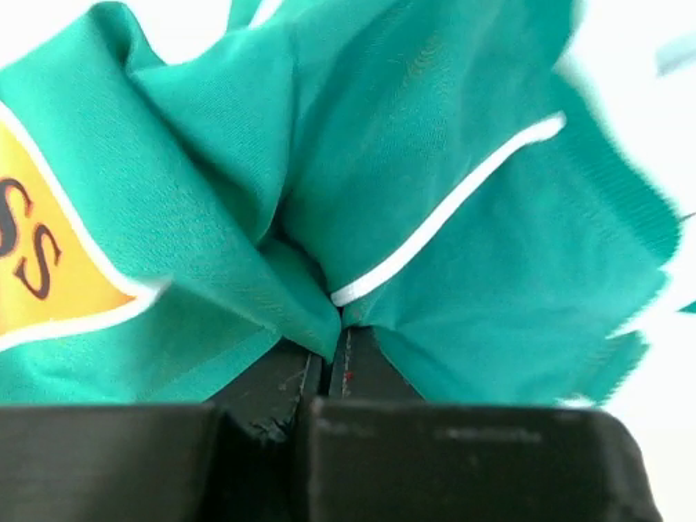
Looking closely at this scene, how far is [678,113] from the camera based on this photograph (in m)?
0.21

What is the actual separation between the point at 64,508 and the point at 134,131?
92 mm

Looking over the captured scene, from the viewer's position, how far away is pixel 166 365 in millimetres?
121

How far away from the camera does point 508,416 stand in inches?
1.33

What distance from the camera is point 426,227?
13.4 centimetres

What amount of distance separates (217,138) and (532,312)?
4.02 inches

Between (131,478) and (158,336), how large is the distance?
9.2 cm

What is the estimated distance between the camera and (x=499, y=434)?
0.03 m

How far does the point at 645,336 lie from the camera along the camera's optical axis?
230mm

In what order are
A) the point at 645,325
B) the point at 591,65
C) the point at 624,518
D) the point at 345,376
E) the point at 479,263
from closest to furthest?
the point at 624,518, the point at 345,376, the point at 479,263, the point at 591,65, the point at 645,325

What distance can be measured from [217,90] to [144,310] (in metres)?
0.05

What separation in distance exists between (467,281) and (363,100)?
0.05 meters

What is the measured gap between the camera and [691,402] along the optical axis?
0.774 ft

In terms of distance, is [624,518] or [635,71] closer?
[624,518]

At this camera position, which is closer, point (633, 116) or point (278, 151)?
point (278, 151)

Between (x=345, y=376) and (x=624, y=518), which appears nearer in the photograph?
(x=624, y=518)

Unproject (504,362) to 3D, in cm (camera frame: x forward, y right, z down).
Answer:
(15.4, 4.5, 2.9)

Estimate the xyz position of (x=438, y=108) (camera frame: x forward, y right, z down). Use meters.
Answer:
(0.133, 0.022, -0.038)

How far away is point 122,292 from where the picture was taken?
116 millimetres

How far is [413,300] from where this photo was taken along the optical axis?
13.4 cm

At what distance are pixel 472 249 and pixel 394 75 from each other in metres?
0.05

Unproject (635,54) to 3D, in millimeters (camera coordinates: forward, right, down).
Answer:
(202, 110, -79)

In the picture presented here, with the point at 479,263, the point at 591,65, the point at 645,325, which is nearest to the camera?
the point at 479,263
